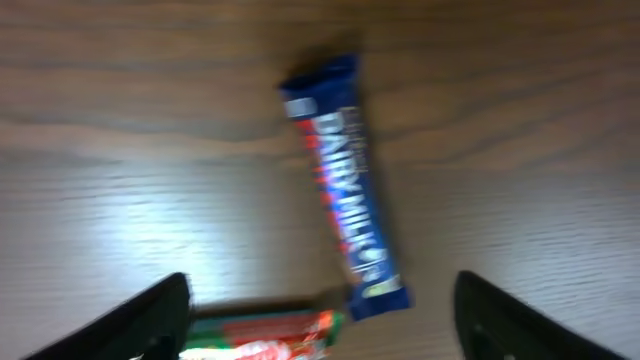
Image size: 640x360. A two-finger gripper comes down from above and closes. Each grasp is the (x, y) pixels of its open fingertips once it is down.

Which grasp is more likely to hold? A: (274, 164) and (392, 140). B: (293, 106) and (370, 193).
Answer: A

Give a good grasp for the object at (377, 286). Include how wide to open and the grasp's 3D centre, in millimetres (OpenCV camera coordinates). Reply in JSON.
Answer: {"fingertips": [[308, 214], [389, 189]], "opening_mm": 47, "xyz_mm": [18, 13, 181]}

